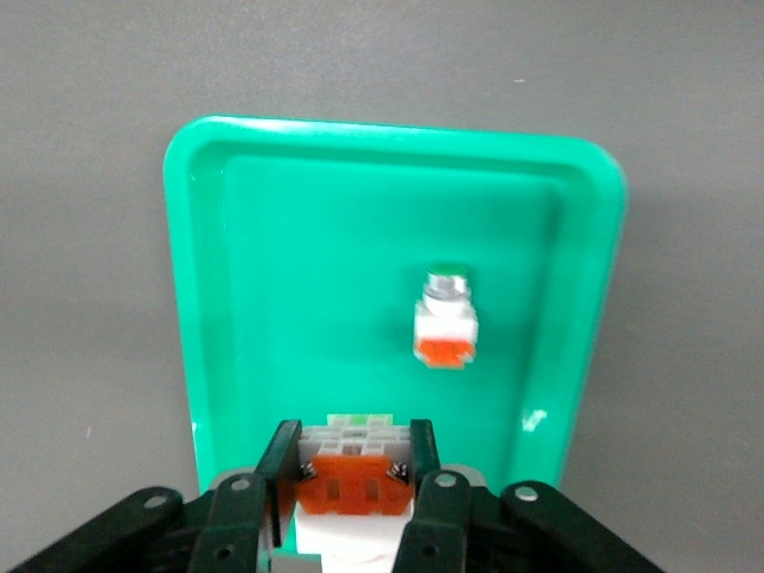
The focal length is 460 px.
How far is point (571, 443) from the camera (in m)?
0.35
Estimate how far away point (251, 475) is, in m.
0.12
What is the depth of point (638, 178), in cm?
27.7
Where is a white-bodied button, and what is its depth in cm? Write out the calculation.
Pixel: (445, 322)
Edges: (444, 366), (449, 265)
Size in pixels = √((449 - 444)² + (366 - 265)²) = 101 px
Physical size ≈ 6.5 cm
Distance from the camera = focal length · physical size / size in pixels = 460 · 6.5 / 101 = 29.6 cm
